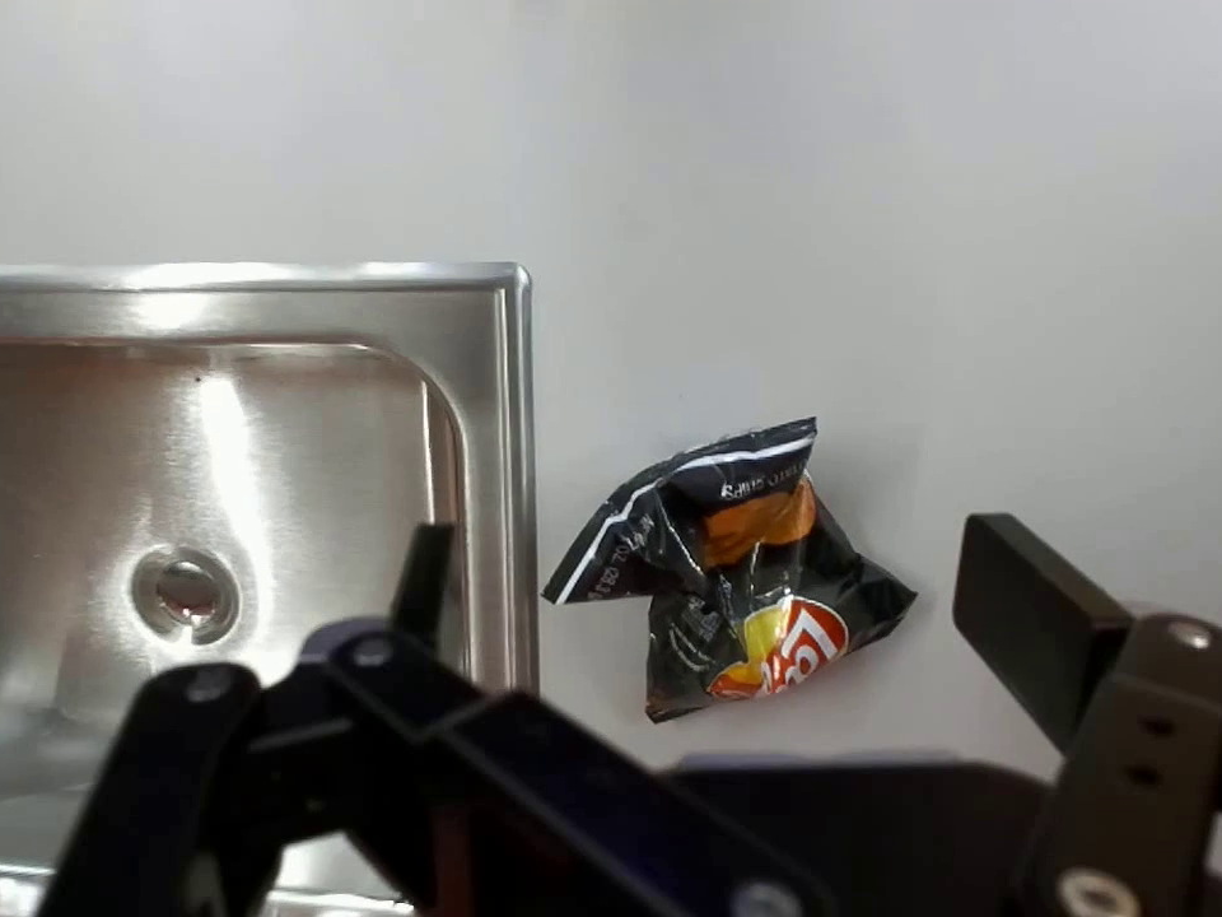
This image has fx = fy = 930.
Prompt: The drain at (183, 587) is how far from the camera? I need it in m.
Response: Somewhere near 0.562 meters.

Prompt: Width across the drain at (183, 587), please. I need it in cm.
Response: About 6.6 centimeters, judging by the image.

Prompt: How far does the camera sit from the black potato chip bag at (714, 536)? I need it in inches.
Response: That's 14.3 inches.

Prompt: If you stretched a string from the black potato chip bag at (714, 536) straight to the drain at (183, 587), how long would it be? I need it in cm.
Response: About 34.7 centimeters, straight-line.

